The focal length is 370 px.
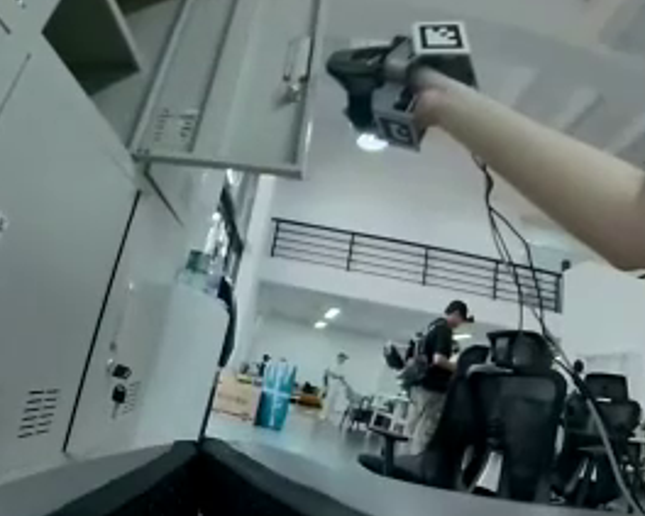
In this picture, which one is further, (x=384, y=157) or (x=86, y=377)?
(x=384, y=157)

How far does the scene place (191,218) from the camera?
0.824m

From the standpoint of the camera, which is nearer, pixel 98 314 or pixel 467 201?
pixel 98 314

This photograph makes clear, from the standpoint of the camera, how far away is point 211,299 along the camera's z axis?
0.998 meters

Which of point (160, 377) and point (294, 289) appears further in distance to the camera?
point (294, 289)

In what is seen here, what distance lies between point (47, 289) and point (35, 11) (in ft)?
0.963

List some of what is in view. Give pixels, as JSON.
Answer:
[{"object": "open door", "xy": [233, 74]}]

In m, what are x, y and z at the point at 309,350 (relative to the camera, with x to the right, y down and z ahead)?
(-0.198, 1.671, 6.728)

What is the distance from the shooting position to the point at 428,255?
7.226 m

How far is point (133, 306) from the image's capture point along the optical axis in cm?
56.2

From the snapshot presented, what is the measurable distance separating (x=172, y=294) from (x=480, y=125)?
0.661 meters

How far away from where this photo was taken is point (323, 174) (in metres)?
7.264

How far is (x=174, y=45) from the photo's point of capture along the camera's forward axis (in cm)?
55.5

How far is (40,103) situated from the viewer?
26.5cm

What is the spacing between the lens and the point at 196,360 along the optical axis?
37.85 inches

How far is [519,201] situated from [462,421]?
6958 mm

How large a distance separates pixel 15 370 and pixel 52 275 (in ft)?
0.379

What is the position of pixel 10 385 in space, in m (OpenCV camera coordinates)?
(-0.312, 0.140, 0.279)
